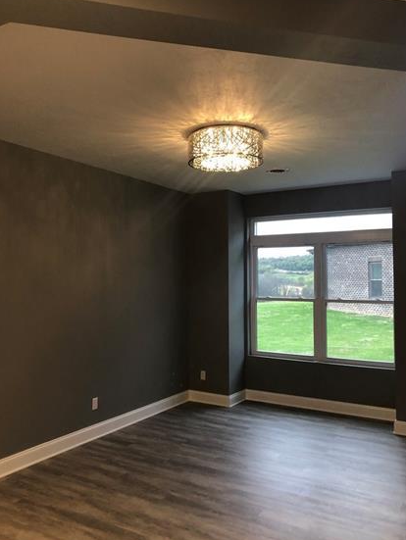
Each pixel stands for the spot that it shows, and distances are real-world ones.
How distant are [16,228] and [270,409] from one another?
3.34 metres

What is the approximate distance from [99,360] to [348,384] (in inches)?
106

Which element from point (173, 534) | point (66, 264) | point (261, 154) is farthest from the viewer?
point (66, 264)

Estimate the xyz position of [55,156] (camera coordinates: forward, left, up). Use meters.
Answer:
(3.85, 1.25, 0.97)

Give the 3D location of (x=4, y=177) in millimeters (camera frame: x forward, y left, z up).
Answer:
(3456, 1513, 703)

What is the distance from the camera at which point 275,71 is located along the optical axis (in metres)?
2.25

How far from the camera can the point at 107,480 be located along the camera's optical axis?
3.35 m

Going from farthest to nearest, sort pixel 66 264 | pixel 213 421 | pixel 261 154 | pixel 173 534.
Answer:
pixel 213 421
pixel 66 264
pixel 261 154
pixel 173 534

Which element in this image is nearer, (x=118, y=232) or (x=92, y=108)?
(x=92, y=108)

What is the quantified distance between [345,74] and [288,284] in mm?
3396

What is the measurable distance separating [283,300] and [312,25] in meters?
4.20

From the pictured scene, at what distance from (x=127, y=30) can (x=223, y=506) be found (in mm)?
2777

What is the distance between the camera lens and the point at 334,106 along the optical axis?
274cm

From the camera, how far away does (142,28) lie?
148 centimetres

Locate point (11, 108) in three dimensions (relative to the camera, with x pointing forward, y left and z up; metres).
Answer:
(2.78, 1.18, 0.99)

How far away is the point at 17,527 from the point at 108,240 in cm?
251

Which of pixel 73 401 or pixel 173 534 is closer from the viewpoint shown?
pixel 173 534

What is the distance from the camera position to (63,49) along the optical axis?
205 centimetres

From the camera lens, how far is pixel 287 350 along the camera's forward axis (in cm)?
546

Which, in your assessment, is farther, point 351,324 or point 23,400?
point 351,324

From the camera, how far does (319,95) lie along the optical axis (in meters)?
2.57

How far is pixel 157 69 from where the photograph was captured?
2234mm

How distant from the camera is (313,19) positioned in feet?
5.02
